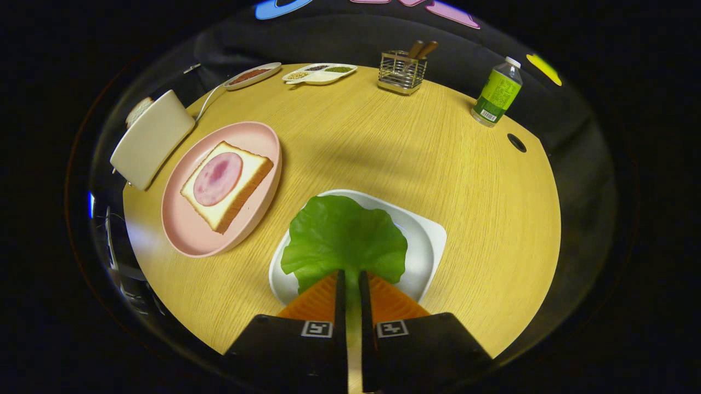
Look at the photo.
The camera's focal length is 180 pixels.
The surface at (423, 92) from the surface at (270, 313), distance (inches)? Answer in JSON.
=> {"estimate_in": 19.5}
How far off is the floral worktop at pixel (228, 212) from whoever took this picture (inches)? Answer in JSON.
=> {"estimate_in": null}
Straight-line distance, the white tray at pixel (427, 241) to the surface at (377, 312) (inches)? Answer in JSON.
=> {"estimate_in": 3.8}
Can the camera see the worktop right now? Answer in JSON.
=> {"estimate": true}
